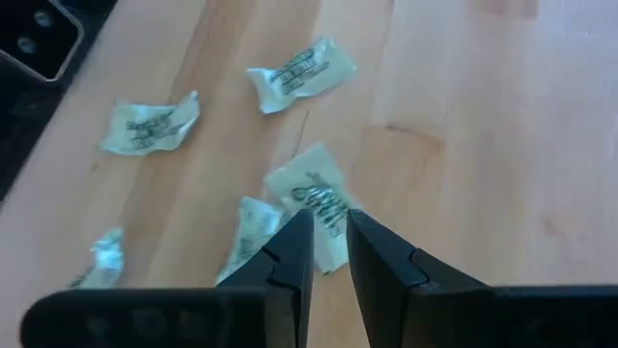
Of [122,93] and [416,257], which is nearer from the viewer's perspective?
[416,257]

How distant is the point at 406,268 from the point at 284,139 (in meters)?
0.12

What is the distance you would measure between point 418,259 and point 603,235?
14.2cm

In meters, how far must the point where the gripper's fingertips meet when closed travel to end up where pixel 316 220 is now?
0.04

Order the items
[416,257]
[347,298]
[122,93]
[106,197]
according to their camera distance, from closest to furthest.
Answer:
[416,257], [347,298], [106,197], [122,93]

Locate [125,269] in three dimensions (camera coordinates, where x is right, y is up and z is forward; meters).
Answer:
(-0.092, -0.049, 0.158)

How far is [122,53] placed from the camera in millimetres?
202

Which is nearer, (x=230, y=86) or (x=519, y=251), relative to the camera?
(x=519, y=251)

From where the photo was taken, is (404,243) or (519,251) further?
(519,251)

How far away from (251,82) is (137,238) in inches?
4.19

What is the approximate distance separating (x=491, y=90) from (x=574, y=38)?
0.06m

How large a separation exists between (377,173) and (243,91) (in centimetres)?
9.1

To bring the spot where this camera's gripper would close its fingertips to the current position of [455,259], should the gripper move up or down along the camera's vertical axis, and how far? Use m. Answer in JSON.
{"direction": "down", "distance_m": 0.023}

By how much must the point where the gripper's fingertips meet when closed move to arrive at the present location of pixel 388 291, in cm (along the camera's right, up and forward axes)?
(0.7, -0.7, -4.2)

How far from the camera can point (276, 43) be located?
0.20m

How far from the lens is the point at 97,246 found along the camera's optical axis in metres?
0.14

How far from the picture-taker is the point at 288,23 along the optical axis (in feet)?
0.66

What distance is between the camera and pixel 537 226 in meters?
0.15

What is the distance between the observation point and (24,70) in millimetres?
167

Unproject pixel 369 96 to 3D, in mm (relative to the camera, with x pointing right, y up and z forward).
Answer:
(36, 43, 181)

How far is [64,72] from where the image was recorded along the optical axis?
0.613 ft

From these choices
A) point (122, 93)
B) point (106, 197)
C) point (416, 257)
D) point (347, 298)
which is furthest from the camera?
point (122, 93)

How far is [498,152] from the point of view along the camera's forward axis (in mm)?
165

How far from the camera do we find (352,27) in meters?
0.20

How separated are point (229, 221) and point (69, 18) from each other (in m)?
0.15

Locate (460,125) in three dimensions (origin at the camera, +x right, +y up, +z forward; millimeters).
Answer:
(84, 25, 171)

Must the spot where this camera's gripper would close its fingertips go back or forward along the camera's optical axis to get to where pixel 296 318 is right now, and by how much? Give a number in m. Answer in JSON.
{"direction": "back", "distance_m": 0.043}
